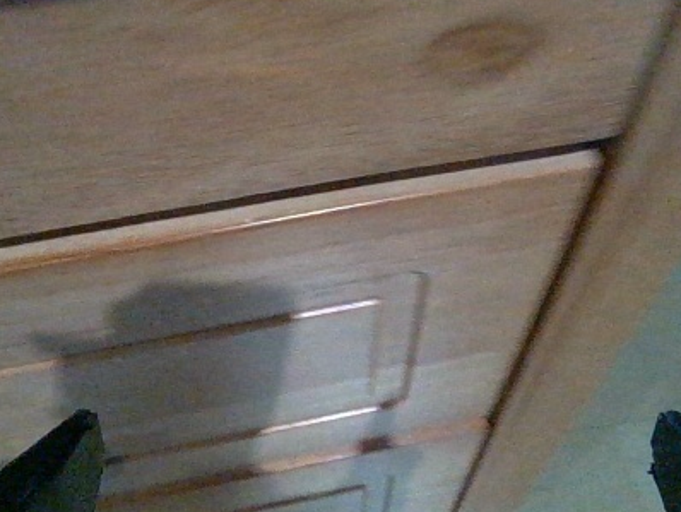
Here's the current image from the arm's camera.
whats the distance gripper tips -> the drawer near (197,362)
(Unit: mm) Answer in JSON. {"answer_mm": 106}
